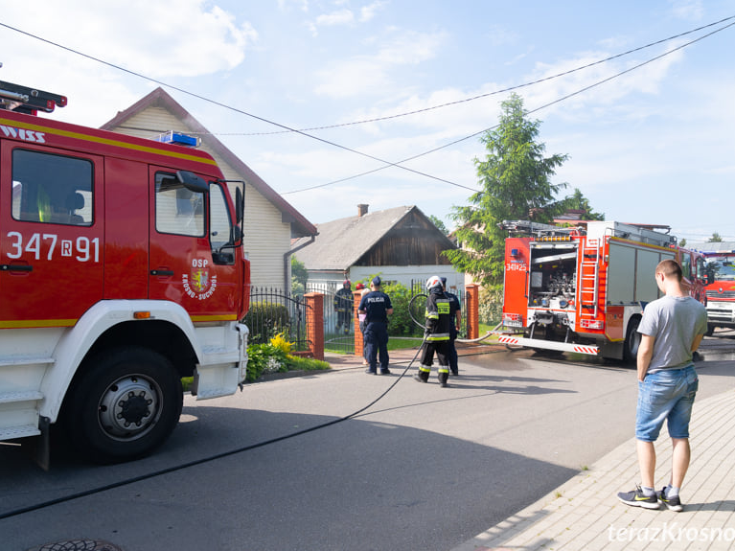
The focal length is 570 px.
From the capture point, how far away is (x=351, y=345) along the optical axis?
51.8 feet

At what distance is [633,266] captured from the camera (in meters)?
12.7

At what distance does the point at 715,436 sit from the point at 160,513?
5.59 metres

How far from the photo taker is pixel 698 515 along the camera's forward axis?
398 centimetres

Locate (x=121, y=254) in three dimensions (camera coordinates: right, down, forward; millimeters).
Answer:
(-2237, -191, 5158)

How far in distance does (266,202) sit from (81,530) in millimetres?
15165

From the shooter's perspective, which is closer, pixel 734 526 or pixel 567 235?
pixel 734 526

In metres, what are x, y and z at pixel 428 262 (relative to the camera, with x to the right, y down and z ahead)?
(3.69, -0.81, 34.54)

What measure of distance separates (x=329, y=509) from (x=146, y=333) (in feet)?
8.57

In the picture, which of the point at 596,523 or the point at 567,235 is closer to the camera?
the point at 596,523

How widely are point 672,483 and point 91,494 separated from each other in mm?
4355

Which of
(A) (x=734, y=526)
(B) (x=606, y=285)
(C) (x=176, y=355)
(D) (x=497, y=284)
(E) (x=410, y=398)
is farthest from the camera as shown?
(D) (x=497, y=284)

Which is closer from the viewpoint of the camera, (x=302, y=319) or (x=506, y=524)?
(x=506, y=524)

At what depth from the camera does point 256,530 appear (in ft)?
12.7

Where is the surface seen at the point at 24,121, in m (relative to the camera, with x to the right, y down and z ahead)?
(-2.85, -1.28, 4.70)

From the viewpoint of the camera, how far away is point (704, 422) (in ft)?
22.6

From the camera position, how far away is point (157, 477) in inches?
191

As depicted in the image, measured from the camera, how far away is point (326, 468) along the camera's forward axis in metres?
5.21

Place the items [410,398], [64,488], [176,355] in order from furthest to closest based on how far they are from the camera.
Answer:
[410,398]
[176,355]
[64,488]

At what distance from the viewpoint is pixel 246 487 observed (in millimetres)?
4679

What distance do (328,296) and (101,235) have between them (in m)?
12.9

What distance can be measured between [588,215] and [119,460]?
51.9 metres

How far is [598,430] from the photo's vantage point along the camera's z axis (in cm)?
675
